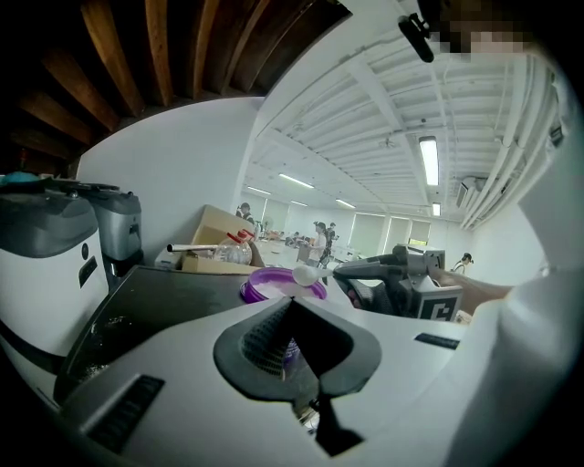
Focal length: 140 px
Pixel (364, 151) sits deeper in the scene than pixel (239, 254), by one hundred twenty-nine centimetres.
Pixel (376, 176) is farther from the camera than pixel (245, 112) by one hundred sixty-seven centimetres.
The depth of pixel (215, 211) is one hundred twenty-six centimetres.
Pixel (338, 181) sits three hundred seventy-six centimetres from the camera.
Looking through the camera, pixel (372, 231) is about four hundred forty-one centimetres away.
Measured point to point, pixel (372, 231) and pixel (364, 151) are three hundred nine centimetres apart.
